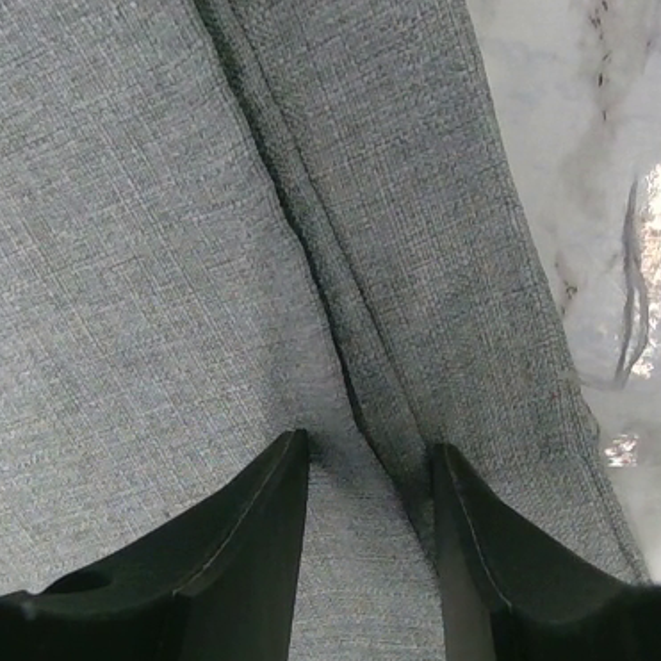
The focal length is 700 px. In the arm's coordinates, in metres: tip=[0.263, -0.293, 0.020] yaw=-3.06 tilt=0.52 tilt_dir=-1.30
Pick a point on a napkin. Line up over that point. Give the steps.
Napkin: pixel (40, 204)
Spot straight below the gripper: (370, 459)
Gap right in the picture ≈ -0.065 m
Gap up in the picture ≈ 0.053 m
Picture right, in the arm's axes = (cos(yaw), sin(yaw)) = (cos(-3.06), sin(-3.06)) = (-0.997, -0.082)
Picture up, in the arm's axes = (-sin(yaw), cos(yaw)) = (0.082, -0.997)
Move = gap right × picture right + gap up × picture up = -0.065 × (-0.997, -0.082) + 0.053 × (0.082, -0.997) = (0.069, -0.048) m
Target = tip + move = (0.263, -0.293) + (0.069, -0.048) = (0.332, -0.341) m
Length of the move = √(0.069² + (-0.048)²) = 0.084 m
Lined up already (within 0.02 m)? 0.084 ≥ 0.02, so no
